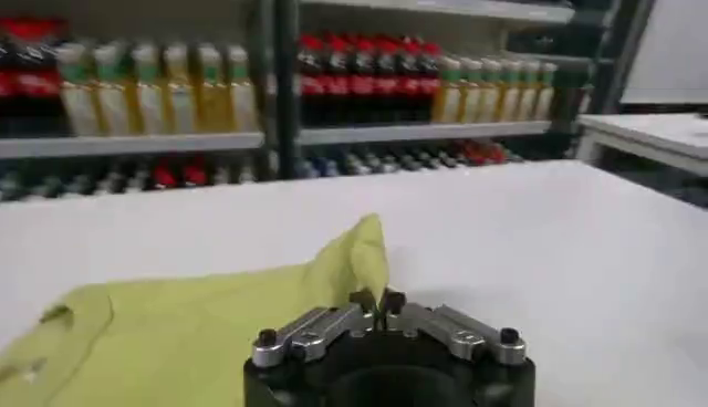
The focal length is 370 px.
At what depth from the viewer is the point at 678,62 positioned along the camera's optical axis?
2.128 meters

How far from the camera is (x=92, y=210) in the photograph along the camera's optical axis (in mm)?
415

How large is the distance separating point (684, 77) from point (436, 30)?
1876 mm

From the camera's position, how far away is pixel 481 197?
1.702ft

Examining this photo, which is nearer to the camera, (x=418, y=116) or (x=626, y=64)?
(x=418, y=116)

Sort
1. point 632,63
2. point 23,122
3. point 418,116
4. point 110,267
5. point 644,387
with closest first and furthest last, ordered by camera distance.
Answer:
point 644,387, point 110,267, point 23,122, point 418,116, point 632,63

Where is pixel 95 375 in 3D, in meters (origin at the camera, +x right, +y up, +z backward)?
(-0.163, -0.105, -0.228)

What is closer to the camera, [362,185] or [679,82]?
[362,185]

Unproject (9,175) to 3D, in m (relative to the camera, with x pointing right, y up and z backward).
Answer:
(-0.901, 0.086, -0.946)

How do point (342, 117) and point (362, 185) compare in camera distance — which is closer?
point (362, 185)

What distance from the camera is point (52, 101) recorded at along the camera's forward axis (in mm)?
820

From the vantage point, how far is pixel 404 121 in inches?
44.37

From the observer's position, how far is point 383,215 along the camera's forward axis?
450mm

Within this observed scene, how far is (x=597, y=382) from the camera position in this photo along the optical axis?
247 mm

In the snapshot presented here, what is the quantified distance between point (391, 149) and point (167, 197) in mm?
985

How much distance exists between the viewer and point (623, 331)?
0.961 feet

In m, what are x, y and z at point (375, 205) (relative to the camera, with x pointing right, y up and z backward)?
(0.027, 0.004, -0.475)

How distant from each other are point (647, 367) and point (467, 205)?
0.267 meters

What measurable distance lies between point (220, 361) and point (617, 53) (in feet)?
8.514

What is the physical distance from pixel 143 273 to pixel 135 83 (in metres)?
0.733

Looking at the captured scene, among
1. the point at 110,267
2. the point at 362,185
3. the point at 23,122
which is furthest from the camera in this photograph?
the point at 23,122

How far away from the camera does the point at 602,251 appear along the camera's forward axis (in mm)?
404

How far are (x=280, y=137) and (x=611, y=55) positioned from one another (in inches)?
83.84
